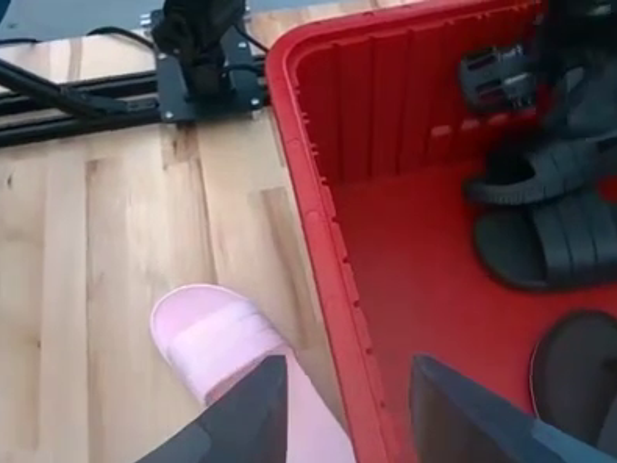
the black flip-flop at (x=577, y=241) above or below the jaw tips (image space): above
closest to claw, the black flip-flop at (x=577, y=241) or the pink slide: the pink slide
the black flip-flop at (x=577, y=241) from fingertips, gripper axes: 24.1 cm right, 7.3 cm down and 36.2 cm forward
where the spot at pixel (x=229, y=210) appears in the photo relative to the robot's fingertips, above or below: above
